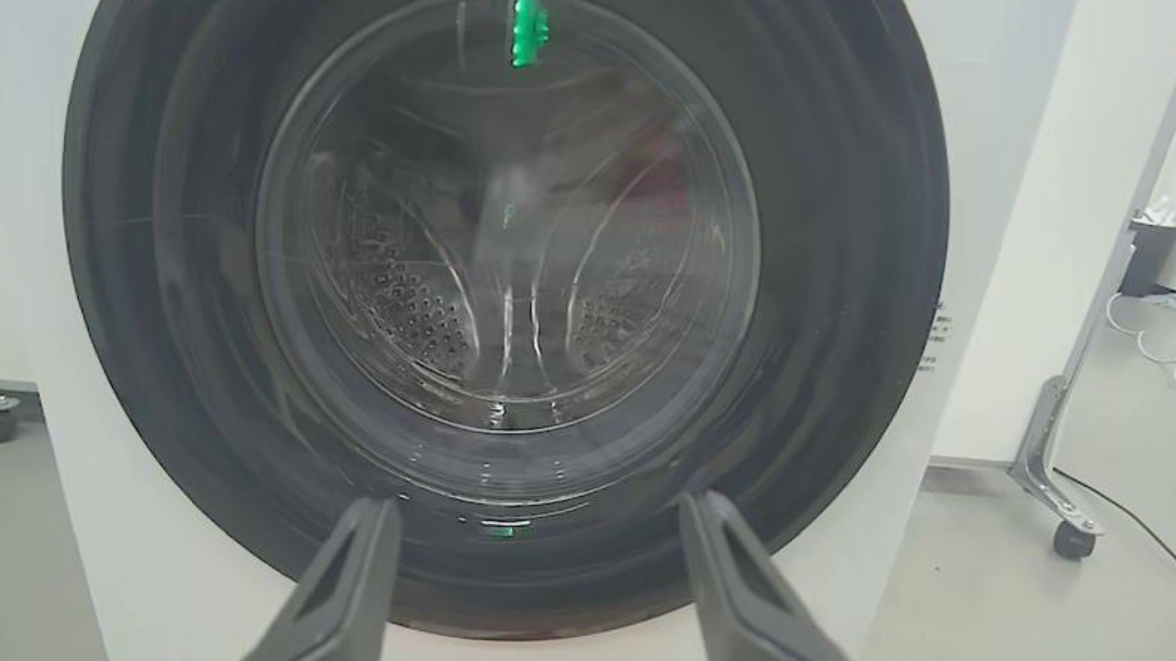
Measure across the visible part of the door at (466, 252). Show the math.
Actual size ≈ 41.7 cm
Edges: (69, 252), (946, 252)
Size in pixels = 946 - 69 = 877 px
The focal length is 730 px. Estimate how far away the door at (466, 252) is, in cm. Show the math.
Distance from the camera = focal length × actual size / size in pixels = 730 × 41.7 / 877 = 34.7 cm
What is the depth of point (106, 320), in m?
0.36
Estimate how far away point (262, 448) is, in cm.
41.1
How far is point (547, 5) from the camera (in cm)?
35.3
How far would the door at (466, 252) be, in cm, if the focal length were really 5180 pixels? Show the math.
Distance from the camera = focal length × actual size / size in pixels = 5180 × 41.7 / 877 = 246.3 cm
